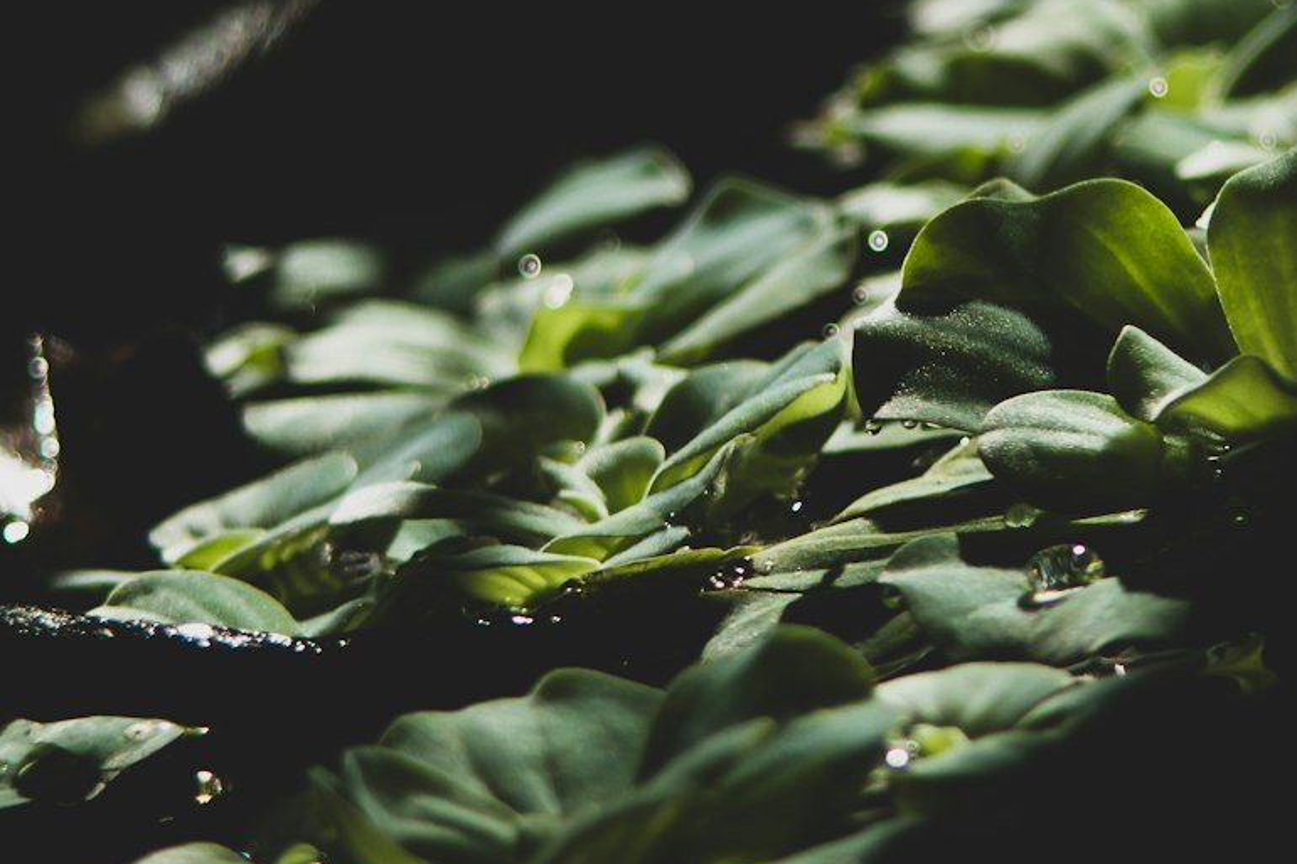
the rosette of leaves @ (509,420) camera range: 32.7 centimeters.
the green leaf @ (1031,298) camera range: 30.3 centimeters.
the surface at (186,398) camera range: 35.2 centimeters.
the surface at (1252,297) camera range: 28.4 centimeters.
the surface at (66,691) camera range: 29.5 centimeters.
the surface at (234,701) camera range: 28.8 centimeters.
